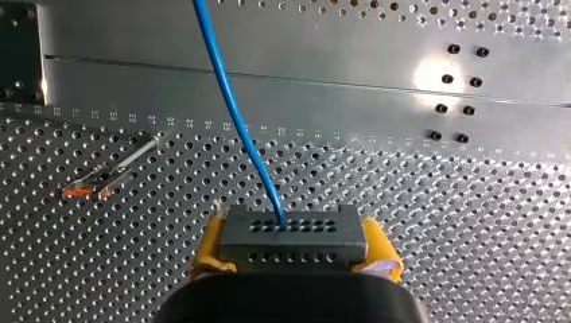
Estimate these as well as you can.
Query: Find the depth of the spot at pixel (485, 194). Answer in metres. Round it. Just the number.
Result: 0.46
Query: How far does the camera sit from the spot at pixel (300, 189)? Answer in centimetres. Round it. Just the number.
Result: 46
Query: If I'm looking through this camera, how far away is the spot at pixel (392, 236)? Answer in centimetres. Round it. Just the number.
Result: 48
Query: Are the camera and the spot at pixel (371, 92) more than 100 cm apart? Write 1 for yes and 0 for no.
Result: 0
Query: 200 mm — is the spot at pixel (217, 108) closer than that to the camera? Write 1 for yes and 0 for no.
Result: 0
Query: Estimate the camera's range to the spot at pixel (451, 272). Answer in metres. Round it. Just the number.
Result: 0.50
